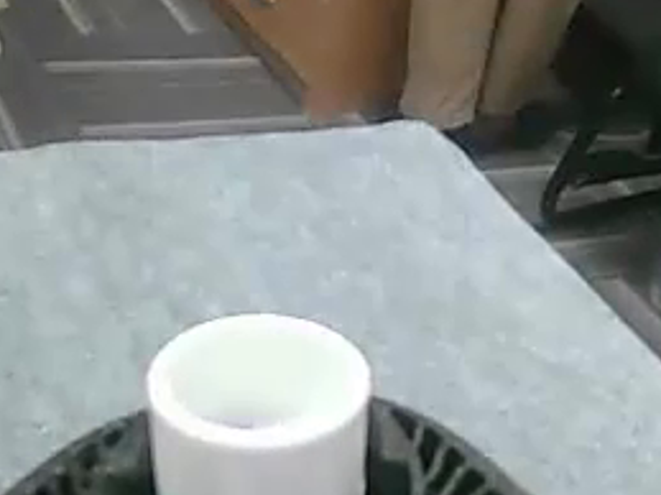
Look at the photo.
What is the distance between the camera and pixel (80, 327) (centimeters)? 55.4 centimeters.
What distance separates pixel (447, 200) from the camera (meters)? Estimated at 0.709 meters.
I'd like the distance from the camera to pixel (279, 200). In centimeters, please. About 67.0 centimeters.
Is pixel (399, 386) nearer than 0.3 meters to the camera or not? No
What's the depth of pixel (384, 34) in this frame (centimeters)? It's 189.2 centimeters away.
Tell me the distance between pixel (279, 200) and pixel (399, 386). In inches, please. Straight line: 6.0 inches.
